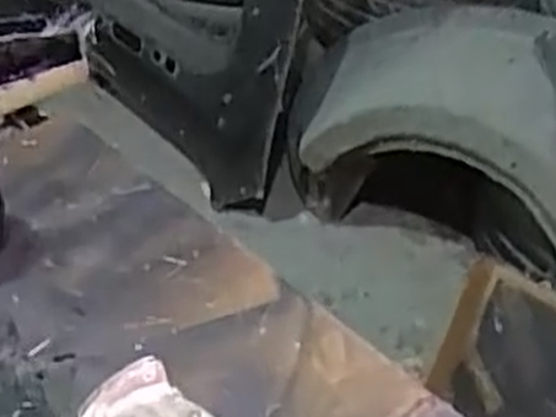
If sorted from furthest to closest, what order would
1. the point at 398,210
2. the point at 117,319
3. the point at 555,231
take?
1. the point at 398,210
2. the point at 555,231
3. the point at 117,319

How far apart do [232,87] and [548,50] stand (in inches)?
27.36

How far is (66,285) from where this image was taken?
2.944 ft

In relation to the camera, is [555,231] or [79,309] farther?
[555,231]

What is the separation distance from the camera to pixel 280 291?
896 mm

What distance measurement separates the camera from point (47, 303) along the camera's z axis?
0.882 metres

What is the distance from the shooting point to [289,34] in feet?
6.009

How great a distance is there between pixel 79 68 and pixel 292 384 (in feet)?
1.686

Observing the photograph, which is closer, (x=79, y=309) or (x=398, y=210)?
(x=79, y=309)

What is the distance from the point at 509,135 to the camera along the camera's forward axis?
5.386 ft

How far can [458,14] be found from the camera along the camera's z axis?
1.838 meters

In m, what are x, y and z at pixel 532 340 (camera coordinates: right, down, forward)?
(0.401, 0.207, 1.540)

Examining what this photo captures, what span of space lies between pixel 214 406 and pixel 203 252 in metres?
0.196

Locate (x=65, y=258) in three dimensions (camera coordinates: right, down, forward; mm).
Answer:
(-209, 49, 924)

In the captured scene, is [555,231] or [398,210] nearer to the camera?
[555,231]

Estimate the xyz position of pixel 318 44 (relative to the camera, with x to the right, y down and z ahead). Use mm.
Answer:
(92, -371, 2115)

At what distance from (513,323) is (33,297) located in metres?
0.907

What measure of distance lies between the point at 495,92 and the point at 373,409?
39.31 inches

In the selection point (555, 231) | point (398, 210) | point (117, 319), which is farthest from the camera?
point (398, 210)

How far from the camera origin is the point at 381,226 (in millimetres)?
2073

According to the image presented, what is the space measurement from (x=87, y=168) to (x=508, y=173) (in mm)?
823

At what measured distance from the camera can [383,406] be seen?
79.3cm

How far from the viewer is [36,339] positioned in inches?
33.38
